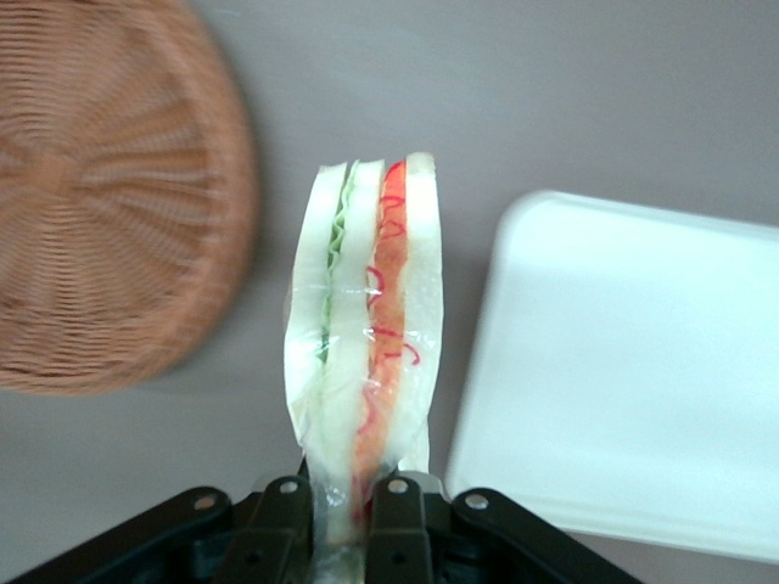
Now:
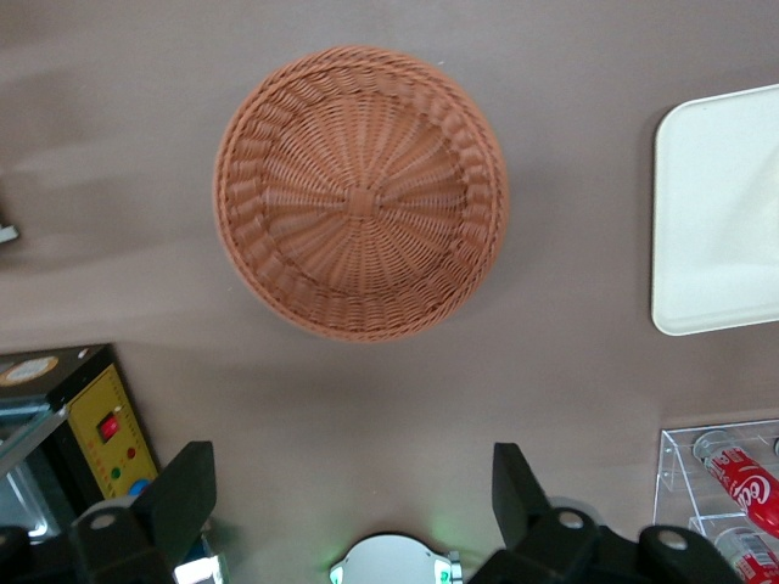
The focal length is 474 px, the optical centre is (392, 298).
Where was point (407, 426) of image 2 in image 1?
[80, 520]
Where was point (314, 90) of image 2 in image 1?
out of view
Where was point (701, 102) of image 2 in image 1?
[573, 199]
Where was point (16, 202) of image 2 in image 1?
out of view
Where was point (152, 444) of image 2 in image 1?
out of view
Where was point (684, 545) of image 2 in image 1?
on the gripper
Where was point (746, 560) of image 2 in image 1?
out of view
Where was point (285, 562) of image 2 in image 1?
out of view
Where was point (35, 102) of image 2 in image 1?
out of view
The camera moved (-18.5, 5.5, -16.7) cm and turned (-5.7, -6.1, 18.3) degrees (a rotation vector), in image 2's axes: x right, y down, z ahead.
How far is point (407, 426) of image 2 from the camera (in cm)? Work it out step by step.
Same point in image 1: (80, 520)
Lens distortion: small
With the camera's turn undone = (80, 520) rotated by (5.7, 6.1, -18.3) degrees = (228, 525)
Parallax in x = 228 - 407 = -179 px
Pixels from centre = 228 - 392 = -164 px
Depth = (focal length · move right - pixels from centre · move ahead) / parallax = (474 · (-18.5) - (-164) · (-16.7)) / (-179) = (-8769 - 2738.8) / (-179) = -11507.8 / (-179) = 64.3 cm
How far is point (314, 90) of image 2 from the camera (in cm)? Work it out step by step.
Same point in image 1: out of view, so can't triangulate
Estimated depth ≈ 44.9 cm
